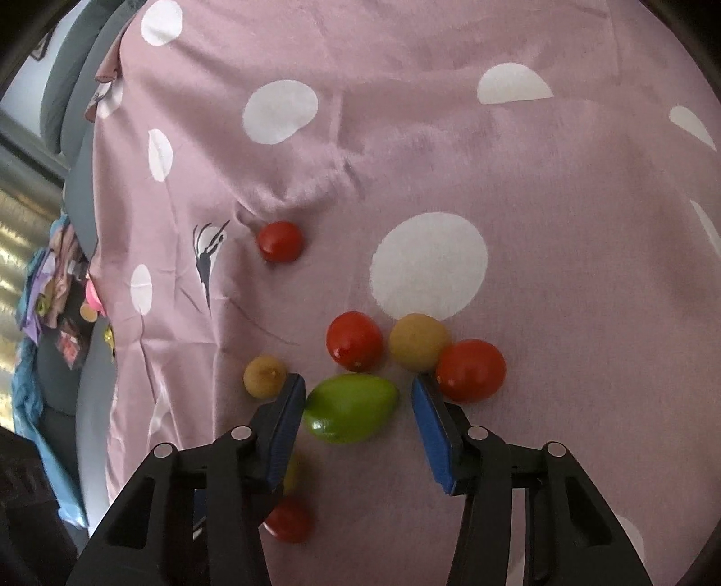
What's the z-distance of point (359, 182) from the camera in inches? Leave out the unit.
6.8

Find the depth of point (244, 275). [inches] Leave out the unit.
7.4

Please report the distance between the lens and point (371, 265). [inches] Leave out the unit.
6.6

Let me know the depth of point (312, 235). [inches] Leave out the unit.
7.9

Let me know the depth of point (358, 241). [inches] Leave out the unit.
7.0

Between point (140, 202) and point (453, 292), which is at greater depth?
point (140, 202)

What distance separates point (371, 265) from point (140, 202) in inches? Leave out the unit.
13.4

